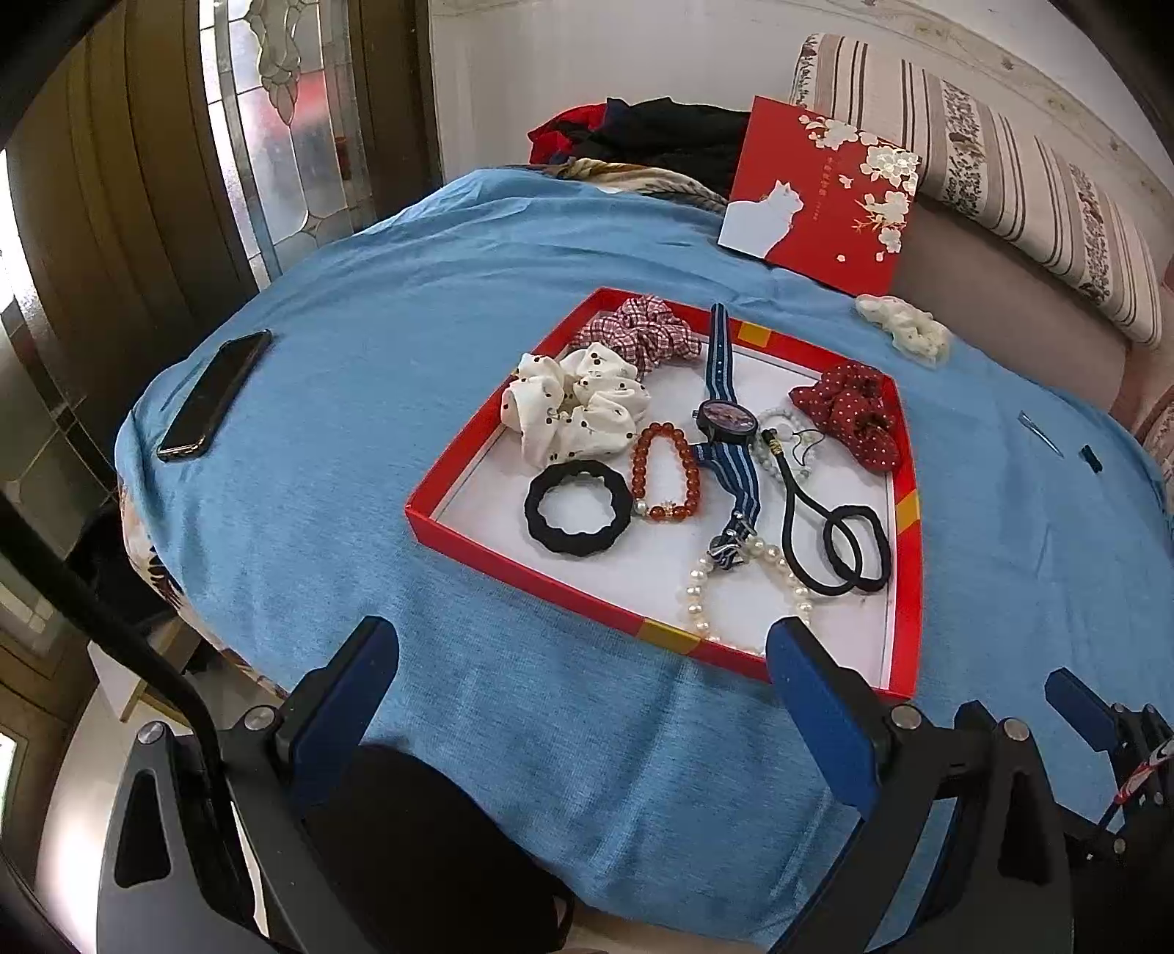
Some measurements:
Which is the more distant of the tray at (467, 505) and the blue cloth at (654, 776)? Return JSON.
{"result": "tray"}

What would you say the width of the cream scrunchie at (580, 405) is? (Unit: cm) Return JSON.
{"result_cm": 8.6}

